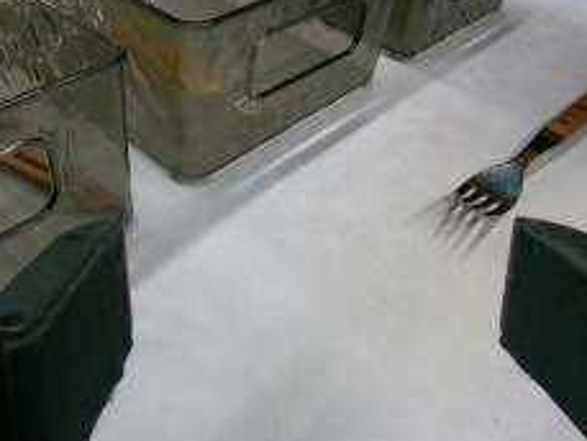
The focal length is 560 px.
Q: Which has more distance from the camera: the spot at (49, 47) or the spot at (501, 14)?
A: The spot at (501, 14).
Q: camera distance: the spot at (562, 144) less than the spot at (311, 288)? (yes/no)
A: No.
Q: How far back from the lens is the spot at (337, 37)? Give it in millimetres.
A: 329 millimetres.
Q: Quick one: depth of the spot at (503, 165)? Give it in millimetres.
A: 280 millimetres.
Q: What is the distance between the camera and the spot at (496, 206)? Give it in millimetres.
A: 265 millimetres.
